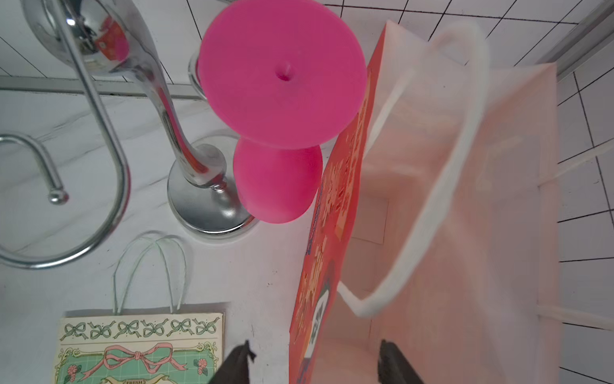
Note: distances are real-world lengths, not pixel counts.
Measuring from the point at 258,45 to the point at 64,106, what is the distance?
0.477 meters

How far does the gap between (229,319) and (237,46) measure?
32.6 centimetres

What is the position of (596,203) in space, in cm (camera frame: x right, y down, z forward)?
(35.6, 1.4, 31.9)

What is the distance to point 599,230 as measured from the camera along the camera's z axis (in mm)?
312

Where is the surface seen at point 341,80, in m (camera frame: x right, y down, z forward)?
(0.017, -0.050, 0.132)

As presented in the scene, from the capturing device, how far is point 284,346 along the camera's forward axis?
0.346 metres

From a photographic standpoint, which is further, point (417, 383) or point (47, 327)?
point (47, 327)

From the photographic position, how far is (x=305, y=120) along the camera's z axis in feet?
0.403

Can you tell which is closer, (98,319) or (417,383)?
(417,383)

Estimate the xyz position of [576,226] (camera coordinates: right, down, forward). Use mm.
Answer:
(354, 43, 341)

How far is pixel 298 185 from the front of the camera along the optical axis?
21.5 centimetres

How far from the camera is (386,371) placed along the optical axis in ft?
0.277

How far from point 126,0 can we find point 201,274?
301mm

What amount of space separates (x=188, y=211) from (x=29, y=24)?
0.862ft

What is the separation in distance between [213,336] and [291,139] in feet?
1.051

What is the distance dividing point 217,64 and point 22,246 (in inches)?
17.42

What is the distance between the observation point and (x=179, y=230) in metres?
0.386

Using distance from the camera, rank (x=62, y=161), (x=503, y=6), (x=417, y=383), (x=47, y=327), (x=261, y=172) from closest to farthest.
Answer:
(x=417, y=383) → (x=261, y=172) → (x=503, y=6) → (x=47, y=327) → (x=62, y=161)

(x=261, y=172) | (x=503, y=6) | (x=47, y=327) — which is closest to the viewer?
(x=261, y=172)

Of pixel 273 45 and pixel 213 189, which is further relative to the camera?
pixel 213 189

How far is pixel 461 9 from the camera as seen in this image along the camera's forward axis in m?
0.324

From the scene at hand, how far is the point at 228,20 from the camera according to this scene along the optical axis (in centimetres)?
13.0

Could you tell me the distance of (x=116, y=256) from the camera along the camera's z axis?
371mm
